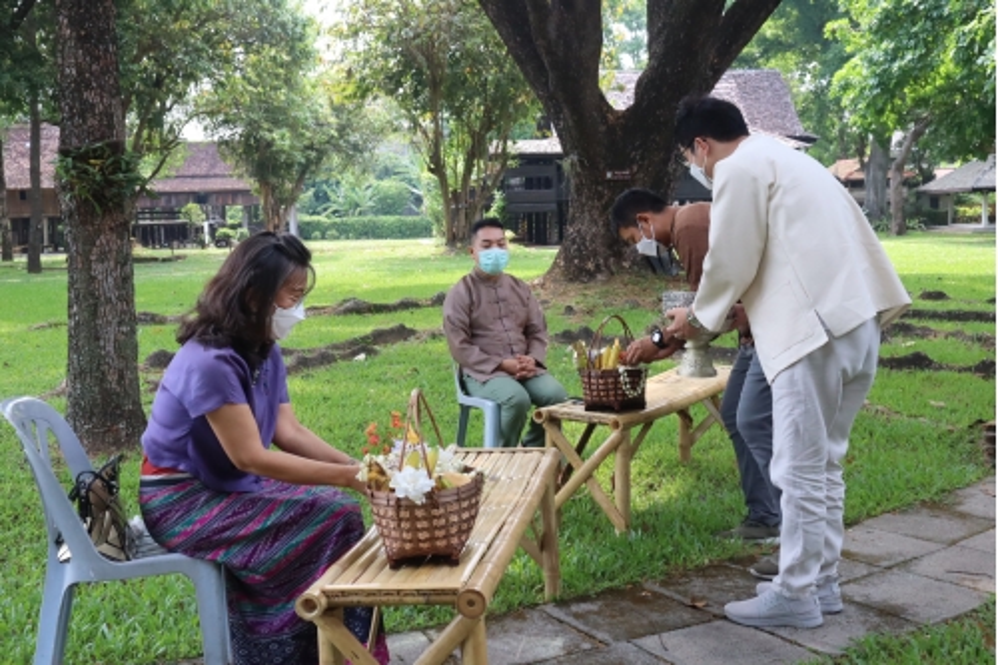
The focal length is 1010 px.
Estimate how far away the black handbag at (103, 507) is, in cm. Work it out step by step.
Edges: (114, 455), (125, 560)
True size ≈ 31.5 cm
Size in the image = √((125 − 114)² + (560 − 455)²) = 106 px
Distance = focal length × true size ÷ size in the image = 1010 × 31.5 ÷ 106 = 300.1 cm
